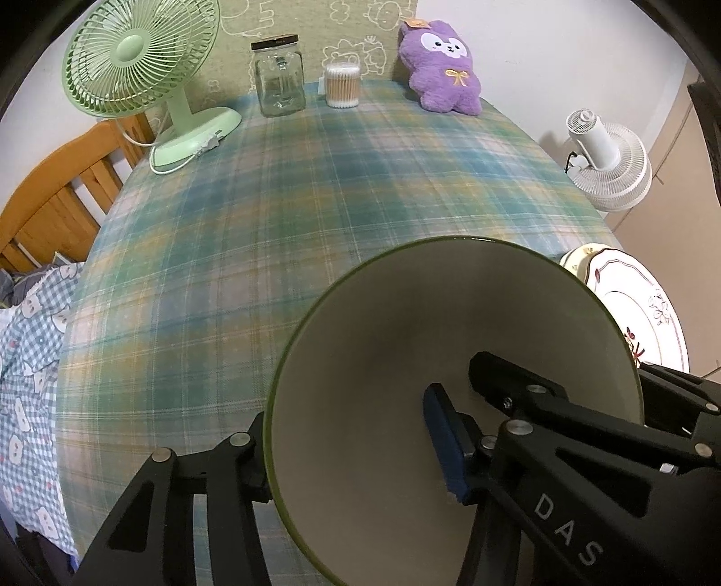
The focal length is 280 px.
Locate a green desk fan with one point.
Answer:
(135, 63)

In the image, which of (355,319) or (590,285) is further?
(590,285)

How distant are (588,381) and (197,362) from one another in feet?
0.744

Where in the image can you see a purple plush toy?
[441,68]

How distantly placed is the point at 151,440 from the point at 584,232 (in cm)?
47.8

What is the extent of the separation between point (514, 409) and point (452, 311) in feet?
0.155

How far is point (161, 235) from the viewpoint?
22.5 cm

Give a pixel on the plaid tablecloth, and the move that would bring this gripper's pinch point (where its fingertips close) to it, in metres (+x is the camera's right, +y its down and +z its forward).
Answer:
[315,189], offset (-0.047, -0.157, 0.120)

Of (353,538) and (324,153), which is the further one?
(324,153)

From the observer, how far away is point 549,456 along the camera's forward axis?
4.3cm

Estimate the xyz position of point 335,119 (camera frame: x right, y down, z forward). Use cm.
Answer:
(-4.1, -28.5, 33.2)

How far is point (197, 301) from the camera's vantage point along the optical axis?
19.2 cm

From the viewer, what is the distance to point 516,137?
13.77 inches

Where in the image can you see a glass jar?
(279, 77)

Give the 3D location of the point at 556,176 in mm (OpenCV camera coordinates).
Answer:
(290, -207, 303)

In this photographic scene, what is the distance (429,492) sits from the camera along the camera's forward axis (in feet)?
0.330

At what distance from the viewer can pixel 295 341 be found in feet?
0.255

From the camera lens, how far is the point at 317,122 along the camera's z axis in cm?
32.8

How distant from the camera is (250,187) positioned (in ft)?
0.835

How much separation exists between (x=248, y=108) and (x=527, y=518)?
587 millimetres

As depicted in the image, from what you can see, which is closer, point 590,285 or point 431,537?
point 431,537

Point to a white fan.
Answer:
[603,162]
